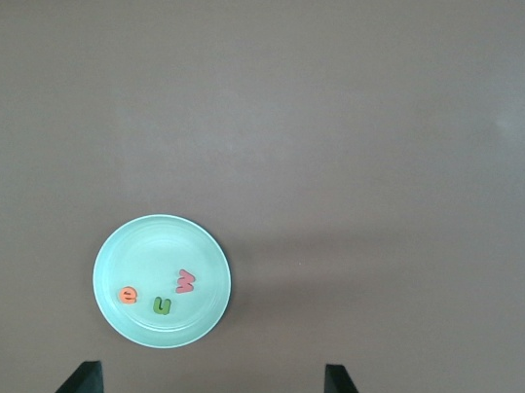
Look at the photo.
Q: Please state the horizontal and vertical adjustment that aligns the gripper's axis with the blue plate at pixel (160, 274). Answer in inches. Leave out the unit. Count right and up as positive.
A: -4.2, -1.8
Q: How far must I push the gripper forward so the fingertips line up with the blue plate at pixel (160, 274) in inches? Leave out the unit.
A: 15.7
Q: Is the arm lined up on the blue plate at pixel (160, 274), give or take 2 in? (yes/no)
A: No
